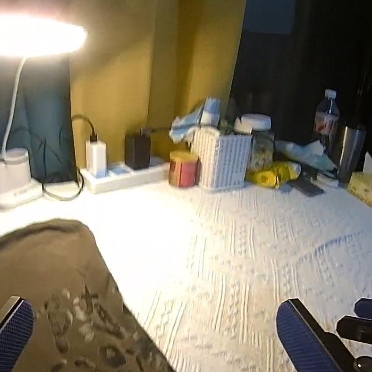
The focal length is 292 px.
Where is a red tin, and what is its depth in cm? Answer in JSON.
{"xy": [184, 168], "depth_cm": 53.8}
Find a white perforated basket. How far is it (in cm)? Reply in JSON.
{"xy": [223, 163], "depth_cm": 52.5}
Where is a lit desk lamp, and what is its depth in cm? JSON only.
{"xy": [33, 37], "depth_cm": 29.7}
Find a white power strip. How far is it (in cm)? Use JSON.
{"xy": [125, 176], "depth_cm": 52.8}
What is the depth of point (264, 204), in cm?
52.0
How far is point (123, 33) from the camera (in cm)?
41.6
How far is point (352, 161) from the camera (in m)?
0.61
